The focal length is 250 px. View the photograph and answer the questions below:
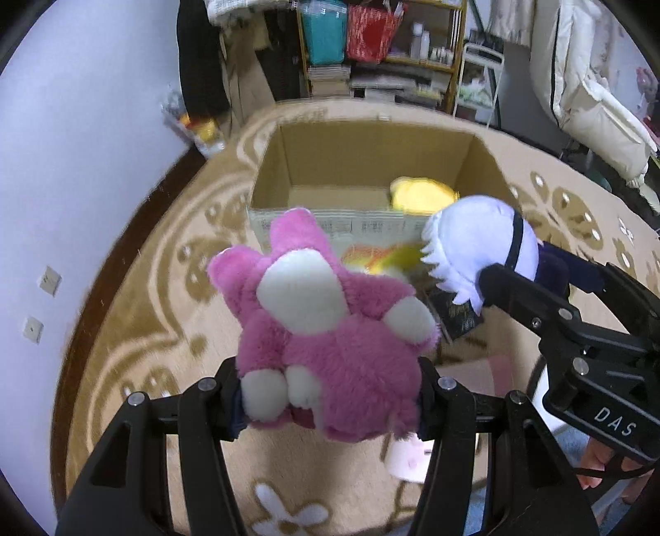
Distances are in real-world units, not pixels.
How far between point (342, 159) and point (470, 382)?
29.4 cm

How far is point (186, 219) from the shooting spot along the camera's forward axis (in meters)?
0.36

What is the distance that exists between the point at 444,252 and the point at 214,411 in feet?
0.41

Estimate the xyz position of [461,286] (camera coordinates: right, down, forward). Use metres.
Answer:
(0.069, 0.009, 0.117)

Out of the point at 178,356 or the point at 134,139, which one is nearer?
the point at 178,356

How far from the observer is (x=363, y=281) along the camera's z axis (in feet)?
0.32

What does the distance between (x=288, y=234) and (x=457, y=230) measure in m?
0.09

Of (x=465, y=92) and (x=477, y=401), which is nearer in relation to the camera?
(x=477, y=401)

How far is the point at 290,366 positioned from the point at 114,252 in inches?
46.40

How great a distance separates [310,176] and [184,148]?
115.7cm

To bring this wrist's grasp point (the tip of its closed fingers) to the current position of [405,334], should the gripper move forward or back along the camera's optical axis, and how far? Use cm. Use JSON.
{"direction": "back", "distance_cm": 4.9}

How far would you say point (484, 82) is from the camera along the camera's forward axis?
765 millimetres

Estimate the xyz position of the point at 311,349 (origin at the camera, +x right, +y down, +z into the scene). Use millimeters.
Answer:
(-5, 26, 79)

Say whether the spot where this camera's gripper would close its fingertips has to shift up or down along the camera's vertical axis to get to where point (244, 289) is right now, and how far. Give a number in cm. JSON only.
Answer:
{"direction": "up", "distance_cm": 2.6}

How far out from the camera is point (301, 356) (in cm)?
7.8

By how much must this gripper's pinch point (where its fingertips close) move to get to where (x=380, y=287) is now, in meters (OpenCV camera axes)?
(0.021, -0.028, -0.036)

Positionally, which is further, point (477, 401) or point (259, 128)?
point (259, 128)

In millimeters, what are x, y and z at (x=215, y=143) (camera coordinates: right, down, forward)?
(-529, -601, 1025)

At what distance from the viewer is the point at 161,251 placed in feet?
1.09

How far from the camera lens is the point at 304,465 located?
0.611 ft

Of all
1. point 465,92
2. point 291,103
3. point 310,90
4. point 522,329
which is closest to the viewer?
point 522,329

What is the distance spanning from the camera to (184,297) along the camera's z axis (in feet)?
0.96

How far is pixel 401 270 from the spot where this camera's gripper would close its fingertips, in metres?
0.15

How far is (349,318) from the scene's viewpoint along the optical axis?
8.6cm

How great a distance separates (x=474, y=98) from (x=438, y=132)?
96.2 centimetres

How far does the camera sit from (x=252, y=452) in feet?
0.63

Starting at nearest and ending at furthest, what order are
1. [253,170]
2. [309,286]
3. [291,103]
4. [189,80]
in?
1. [309,286]
2. [253,170]
3. [291,103]
4. [189,80]
